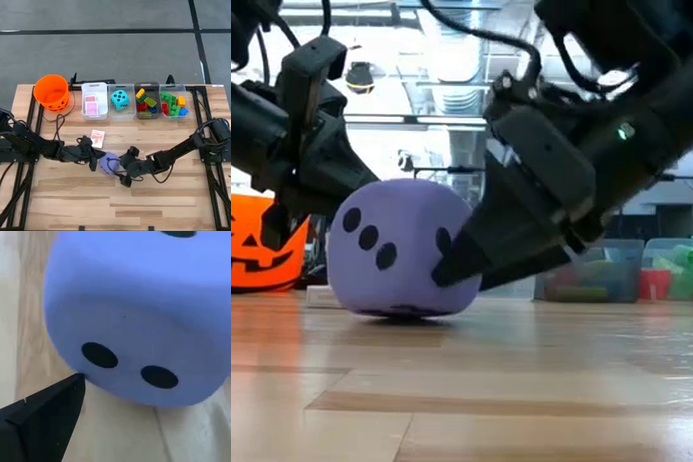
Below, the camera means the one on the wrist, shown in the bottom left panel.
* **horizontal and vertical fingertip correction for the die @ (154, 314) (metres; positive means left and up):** (0.01, 0.04)
